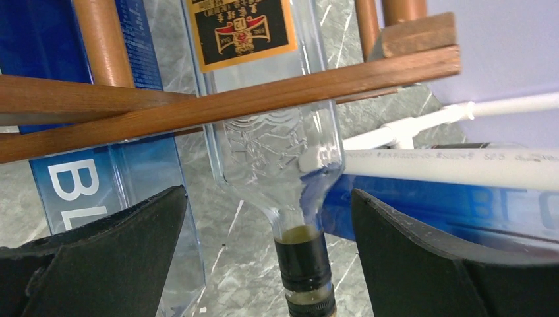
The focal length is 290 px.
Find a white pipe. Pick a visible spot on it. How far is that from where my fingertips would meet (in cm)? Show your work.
Where the fingertips would meet: pixel (267, 193), depth ≈ 14.9 cm
White pipe: pixel (523, 168), depth ≈ 16.6 cm
Forward = object depth - fingertip depth = 16.6 - 14.9 = 1.7 cm
Right of the fingertips ≈ 15.0 cm
Down from the fingertips ≈ -1.3 cm
Straight-line distance = √(forward² + right² + down²) = √(1.7² + 15.0² + (-1.3)²) = 15.2 cm
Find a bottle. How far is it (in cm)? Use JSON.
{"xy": [276, 158], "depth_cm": 13.2}
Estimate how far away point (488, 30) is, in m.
0.389
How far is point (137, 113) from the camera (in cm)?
9.5
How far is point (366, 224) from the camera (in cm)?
12.2
